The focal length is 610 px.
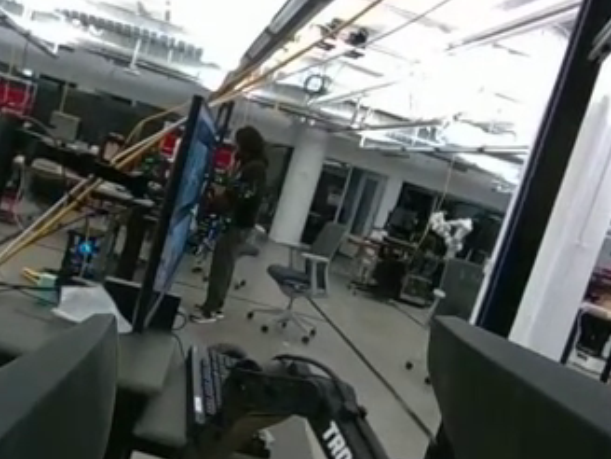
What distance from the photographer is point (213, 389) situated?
125.6 centimetres

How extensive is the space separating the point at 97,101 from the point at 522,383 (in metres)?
5.406

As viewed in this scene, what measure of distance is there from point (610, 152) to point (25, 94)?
4.449m

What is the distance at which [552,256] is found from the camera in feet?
13.532

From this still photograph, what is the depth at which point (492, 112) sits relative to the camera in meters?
5.253

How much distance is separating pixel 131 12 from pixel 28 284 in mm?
4129

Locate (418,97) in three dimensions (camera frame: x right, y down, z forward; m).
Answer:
(0.935, -1.120, 5.336)

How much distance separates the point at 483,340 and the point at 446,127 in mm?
5514

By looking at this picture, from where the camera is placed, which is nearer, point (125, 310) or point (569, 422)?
point (569, 422)

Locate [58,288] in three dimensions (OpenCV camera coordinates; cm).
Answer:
(-57.7, 13.7, 134.2)

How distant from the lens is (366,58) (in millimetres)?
5232

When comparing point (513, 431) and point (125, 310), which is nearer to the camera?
point (513, 431)

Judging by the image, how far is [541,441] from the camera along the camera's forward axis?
79mm

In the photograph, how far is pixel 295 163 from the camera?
17.748 ft

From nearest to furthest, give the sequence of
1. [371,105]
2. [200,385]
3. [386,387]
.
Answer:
[200,385], [386,387], [371,105]

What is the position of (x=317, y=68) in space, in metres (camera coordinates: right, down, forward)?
(0.085, -1.401, 5.324)

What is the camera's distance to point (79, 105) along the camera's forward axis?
5.012 m

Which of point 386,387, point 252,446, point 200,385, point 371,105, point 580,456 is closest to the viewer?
point 580,456

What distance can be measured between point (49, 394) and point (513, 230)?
0.727 meters

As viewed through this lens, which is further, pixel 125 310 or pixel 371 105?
pixel 371 105

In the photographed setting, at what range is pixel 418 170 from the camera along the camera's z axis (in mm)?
5550

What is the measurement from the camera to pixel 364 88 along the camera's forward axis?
17.306 feet

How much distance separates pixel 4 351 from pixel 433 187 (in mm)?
4887
